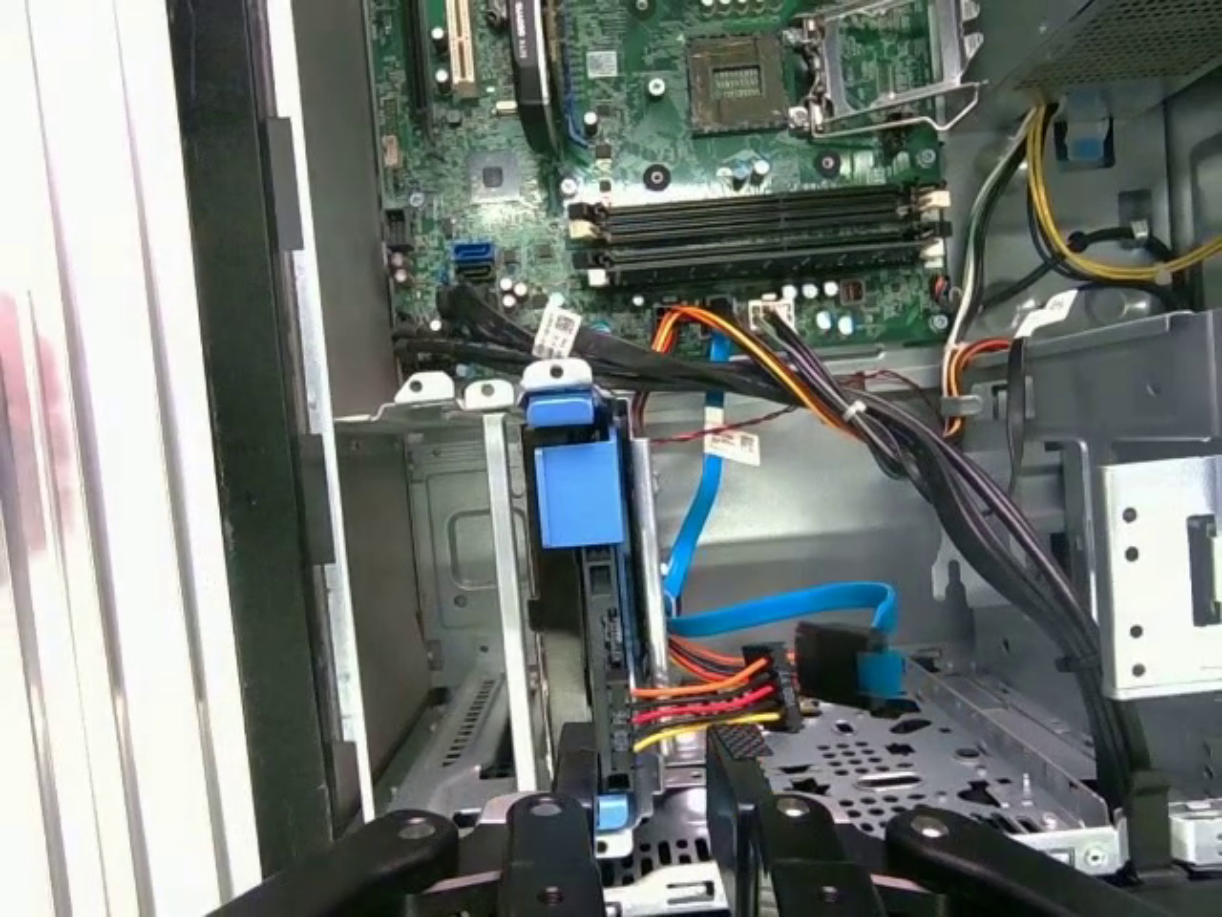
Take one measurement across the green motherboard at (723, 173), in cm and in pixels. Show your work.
Physical span ≈ 24.5 cm
Endpoints: (382, 173), (940, 173)
Apparent span = 940 - 382 = 558 px
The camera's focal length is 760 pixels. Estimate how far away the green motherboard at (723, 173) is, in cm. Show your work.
Depth = focal length · physical span / apparent span = 760 · 24.5 / 558 = 33.4 cm
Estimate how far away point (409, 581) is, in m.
0.333
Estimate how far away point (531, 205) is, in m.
0.331
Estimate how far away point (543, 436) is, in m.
0.198
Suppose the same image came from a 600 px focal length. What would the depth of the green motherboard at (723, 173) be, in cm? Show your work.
Depth = focal length · physical span / apparent span = 600 · 24.5 / 558 = 26.3 cm
